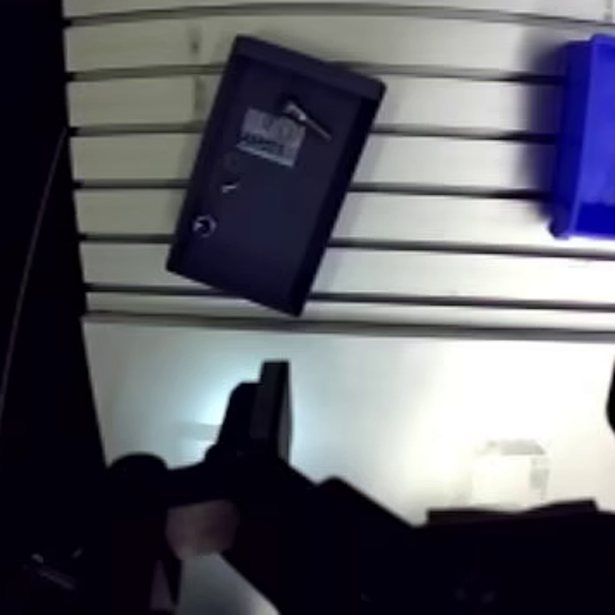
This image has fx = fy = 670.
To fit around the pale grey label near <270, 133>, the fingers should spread 4.9 cm.
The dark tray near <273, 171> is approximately 12.5 cm in width.
